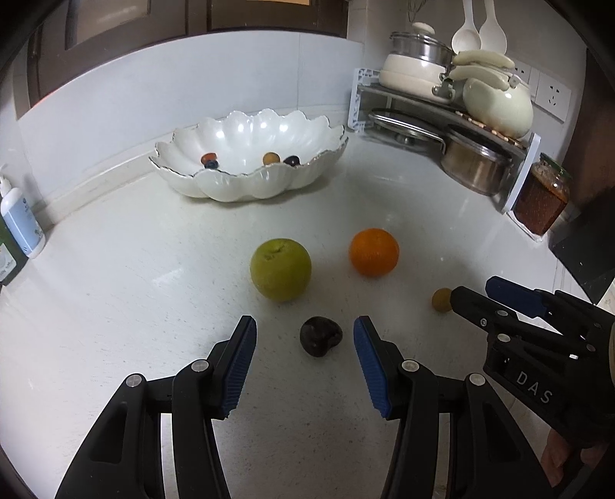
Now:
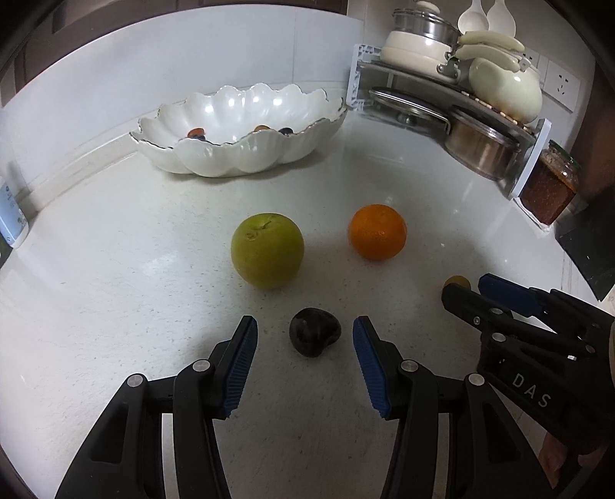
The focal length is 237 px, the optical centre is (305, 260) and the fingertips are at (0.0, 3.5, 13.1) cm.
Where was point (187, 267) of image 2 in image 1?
[209, 282]
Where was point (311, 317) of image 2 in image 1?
[317, 324]
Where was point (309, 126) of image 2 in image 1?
[314, 158]
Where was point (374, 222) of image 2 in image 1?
[370, 244]
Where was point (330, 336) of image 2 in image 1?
[333, 339]
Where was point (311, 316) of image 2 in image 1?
[317, 323]
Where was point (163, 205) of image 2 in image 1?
[183, 226]
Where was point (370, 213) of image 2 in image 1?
[367, 236]
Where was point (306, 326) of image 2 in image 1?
[313, 332]
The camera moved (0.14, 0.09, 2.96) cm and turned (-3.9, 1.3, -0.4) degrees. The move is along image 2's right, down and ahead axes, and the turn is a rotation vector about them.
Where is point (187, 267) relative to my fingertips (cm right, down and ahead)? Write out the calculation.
Same point in image 1: (209, 282)
Lens distortion: too large to triangulate
Depth ≈ 16.9 cm
Right of the camera ≈ -9.2 cm
Down from the camera ≈ 0.5 cm
Offset = (right, down, depth) - fingertips = (-9.2, 0.5, 16.9) - (0.0, 3.5, 13.1) = (-9.2, -3.0, 3.8) cm
Between the fingers? no
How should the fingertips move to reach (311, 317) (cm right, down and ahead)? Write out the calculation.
Same point in image 1: (317, 324)
Lens distortion: small
Without the rotation = (317, 324) rotated by (3.9, -1.3, 0.4) degrees = (311, 307)
Shift in y = 307 - 317 = -10 px
Pixels from centre = 307 - 260 = 47 px
Depth = (focal length × move down - pixels from centre × move ahead) / shift = (237 × 0.09 - 47 × 2.96) / (-10) = (21.33 - 139.12) / (-10) = -117.79 / (-10) = 11.8 cm
Right of the camera = (x - centre x) × depth / focal length = (311 - 305) × 11.8 / 237 = 0.3 cm
Down from the camera = (y - centre y) × depth / focal length = (317 - 260) × 11.8 / 237 = 2.8 cm
Offset = (right, down, depth) - fingertips = (0.3, 2.8, 11.8) - (0.0, 3.5, 13.1) = (0.3, -0.7, -1.3) cm
Between the fingers? yes
